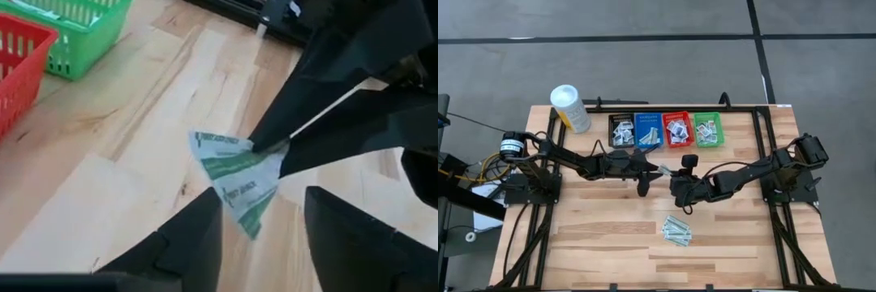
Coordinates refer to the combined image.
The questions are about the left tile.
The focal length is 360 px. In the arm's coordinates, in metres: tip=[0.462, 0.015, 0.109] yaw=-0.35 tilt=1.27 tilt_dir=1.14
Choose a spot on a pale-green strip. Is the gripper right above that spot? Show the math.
Pale-green strip: at (237, 180)
Spot straight below the gripper: (258, 221)
Error right in the picture ≈ -0.009 m
Error up in the picture ≈ 0.012 m
Picture right, in the arm's axes = (cos(yaw), sin(yaw)) = (cos(-0.35), sin(-0.35)) = (0.939, -0.343)
Picture up, in the arm's axes = (-sin(yaw), cos(yaw)) = (0.343, 0.939)
Move = error right * picture right + error up * picture up = -0.009 * (0.939, -0.343) + 0.012 * (0.343, 0.939) = (-0.004, 0.014) m
Target = tip + move = (0.462, 0.015) + (-0.004, 0.014) = (0.458, 0.029) m
Length of the move = sqrt((-0.004)^2 + 0.014^2) = 0.015 m
Lined up (within 0.02 m)? 0.015 < 0.02, so yes
